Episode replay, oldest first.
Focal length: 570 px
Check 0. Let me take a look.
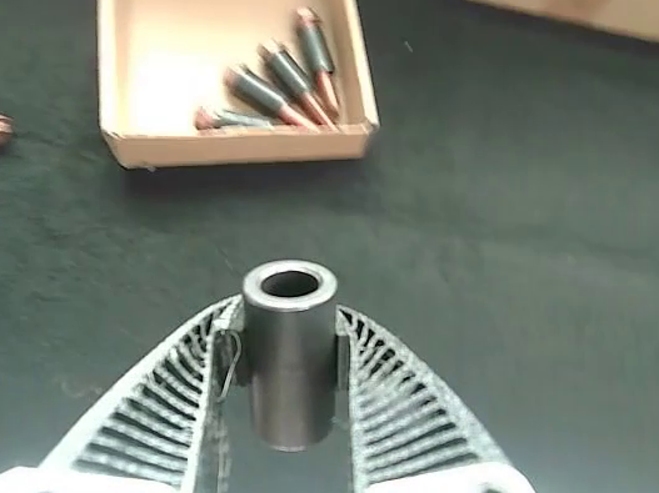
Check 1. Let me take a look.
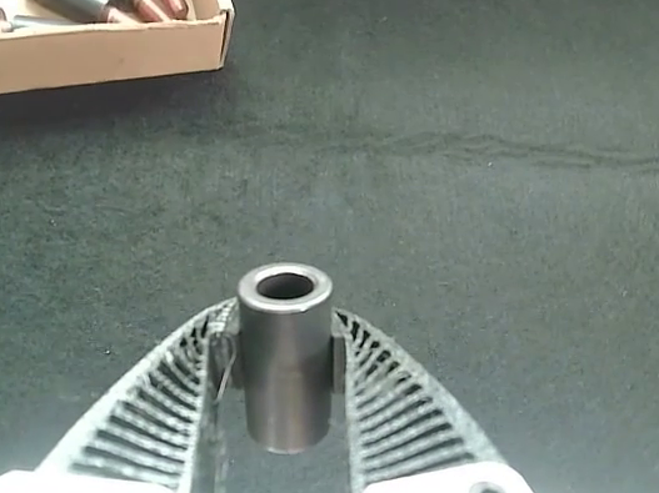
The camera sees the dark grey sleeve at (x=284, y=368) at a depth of 11.7 centimeters.
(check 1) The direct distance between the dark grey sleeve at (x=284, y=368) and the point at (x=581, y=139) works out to 29.3 centimeters.
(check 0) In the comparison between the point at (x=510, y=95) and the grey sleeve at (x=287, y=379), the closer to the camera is the grey sleeve at (x=287, y=379).
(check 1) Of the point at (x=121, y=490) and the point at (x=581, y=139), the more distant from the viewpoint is the point at (x=581, y=139).
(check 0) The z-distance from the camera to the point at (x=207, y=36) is 39.7 centimeters.
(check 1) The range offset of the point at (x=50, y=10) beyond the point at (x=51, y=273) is 3.8 centimeters.
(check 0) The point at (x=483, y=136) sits 41.0 centimeters from the camera.
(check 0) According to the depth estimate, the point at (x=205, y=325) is 12.1 centimeters from the camera.
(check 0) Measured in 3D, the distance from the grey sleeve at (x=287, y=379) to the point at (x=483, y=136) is 33.0 centimeters.
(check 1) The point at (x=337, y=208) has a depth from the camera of 28.9 centimeters.
